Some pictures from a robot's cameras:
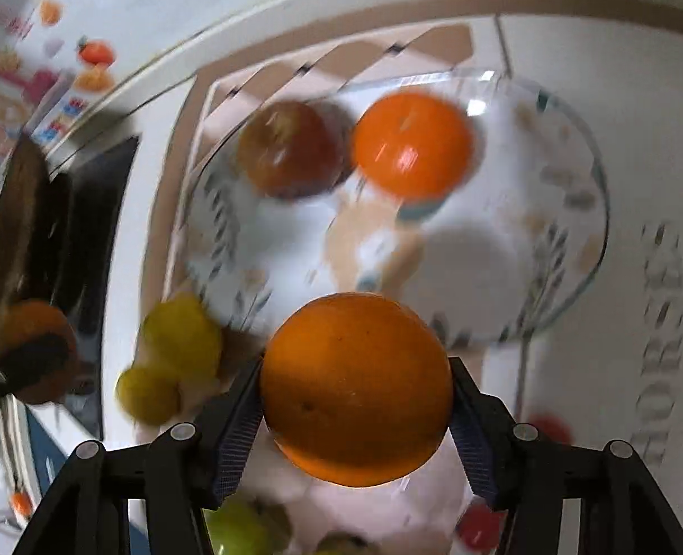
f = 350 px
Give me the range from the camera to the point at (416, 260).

0.190 m

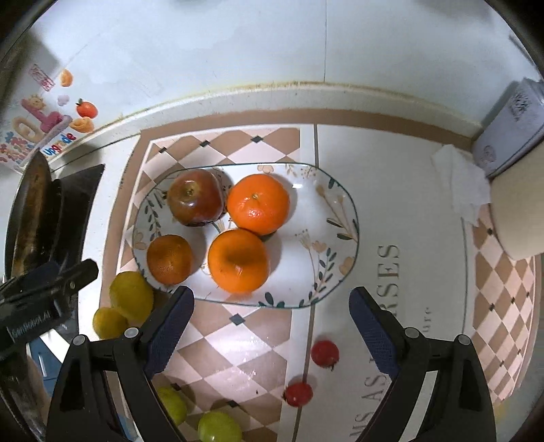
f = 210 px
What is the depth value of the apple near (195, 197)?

0.198 m

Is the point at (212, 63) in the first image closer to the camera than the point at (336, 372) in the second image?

no

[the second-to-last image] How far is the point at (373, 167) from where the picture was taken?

0.164 m

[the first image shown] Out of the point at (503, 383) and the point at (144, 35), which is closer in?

the point at (503, 383)

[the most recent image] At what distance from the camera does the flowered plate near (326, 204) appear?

0.227 m

